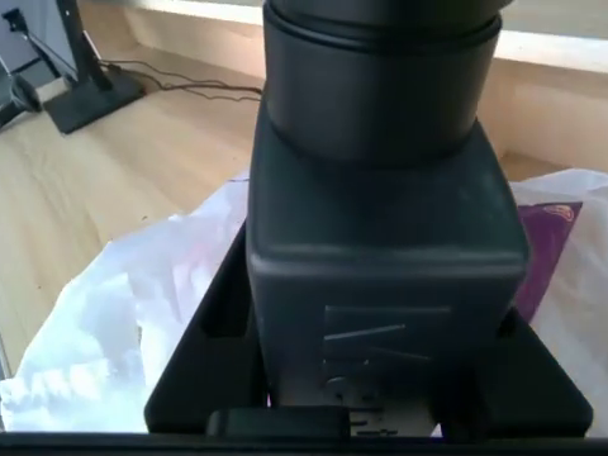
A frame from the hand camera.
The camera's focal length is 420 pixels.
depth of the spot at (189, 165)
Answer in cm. 59.0 centimetres, roughly.
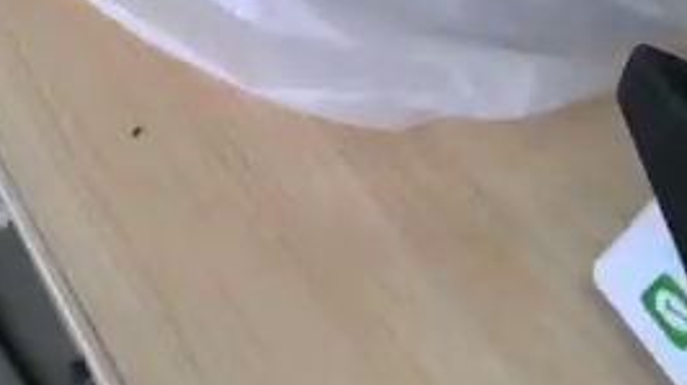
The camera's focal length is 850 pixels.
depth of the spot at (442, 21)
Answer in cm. 24.7 centimetres, roughly.
